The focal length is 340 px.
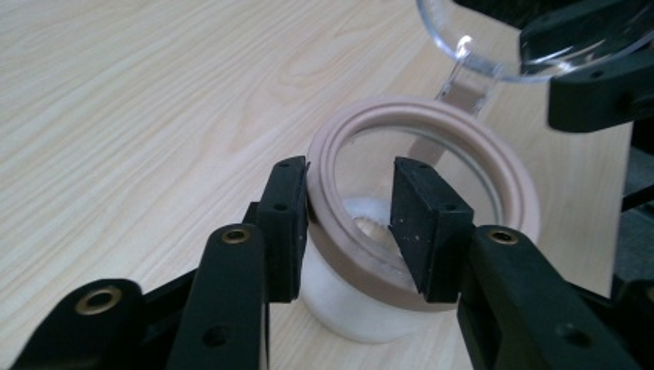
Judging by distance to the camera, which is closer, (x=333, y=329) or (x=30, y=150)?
(x=333, y=329)

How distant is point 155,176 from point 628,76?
22.4cm

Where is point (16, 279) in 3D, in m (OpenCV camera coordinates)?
(-0.154, 0.047, 0.165)

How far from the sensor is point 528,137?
0.262 m

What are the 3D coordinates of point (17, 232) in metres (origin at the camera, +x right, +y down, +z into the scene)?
(-0.166, 0.025, 0.178)

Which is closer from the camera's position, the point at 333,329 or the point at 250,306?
the point at 250,306

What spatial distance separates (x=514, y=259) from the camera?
6.5cm

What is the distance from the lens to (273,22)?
1.007 ft

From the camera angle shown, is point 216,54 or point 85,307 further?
point 216,54

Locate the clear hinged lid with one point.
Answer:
(494, 59)

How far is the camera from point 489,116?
0.271 meters

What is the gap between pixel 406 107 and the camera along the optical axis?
120 mm

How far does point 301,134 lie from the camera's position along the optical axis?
0.237 metres

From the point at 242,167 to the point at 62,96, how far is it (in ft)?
0.460

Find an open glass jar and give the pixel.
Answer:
(343,241)

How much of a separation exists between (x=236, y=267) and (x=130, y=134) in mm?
200

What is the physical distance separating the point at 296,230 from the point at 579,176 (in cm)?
25.6

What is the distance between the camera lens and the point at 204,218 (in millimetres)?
195

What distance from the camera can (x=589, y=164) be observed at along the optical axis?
0.837 ft
